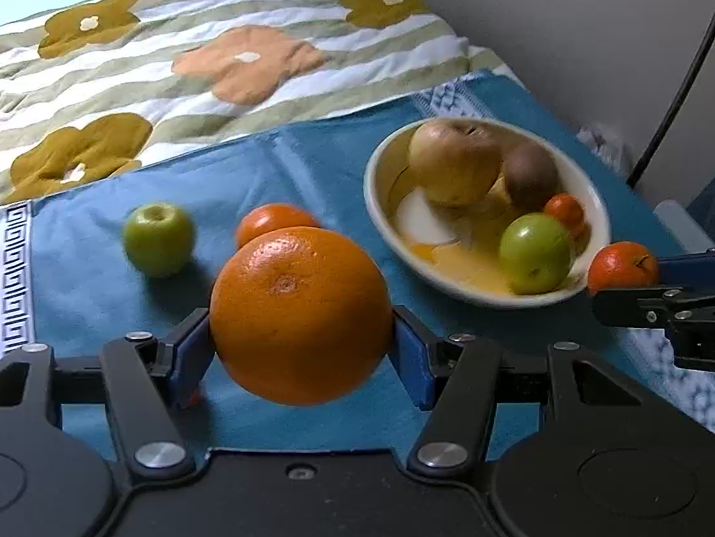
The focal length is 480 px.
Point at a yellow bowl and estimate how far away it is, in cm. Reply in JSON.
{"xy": [386, 165], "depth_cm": 37.8}
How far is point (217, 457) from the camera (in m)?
0.063
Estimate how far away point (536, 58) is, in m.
0.991
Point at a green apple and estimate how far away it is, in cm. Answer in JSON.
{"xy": [158, 234], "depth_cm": 30.6}
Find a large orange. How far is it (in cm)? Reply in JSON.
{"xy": [301, 307], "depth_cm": 12.1}
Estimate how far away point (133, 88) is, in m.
0.829
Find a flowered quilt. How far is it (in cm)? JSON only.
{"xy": [55, 101], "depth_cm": 82.9}
